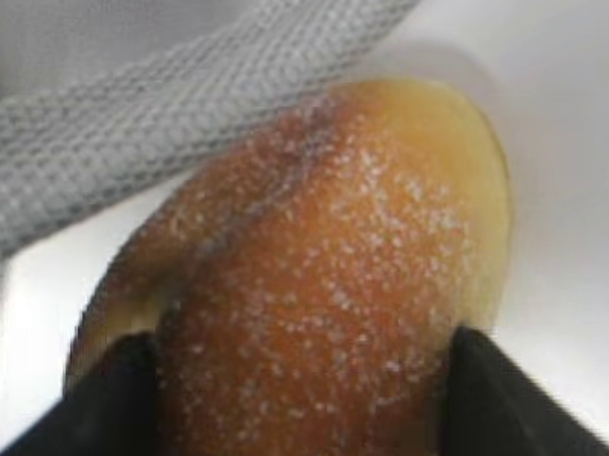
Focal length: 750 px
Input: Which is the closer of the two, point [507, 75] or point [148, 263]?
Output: point [148, 263]
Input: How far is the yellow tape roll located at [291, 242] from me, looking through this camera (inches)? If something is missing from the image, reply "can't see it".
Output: can't see it
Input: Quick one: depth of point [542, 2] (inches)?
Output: 5.2 in
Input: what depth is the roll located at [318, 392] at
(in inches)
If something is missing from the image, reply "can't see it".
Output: 3.9 in
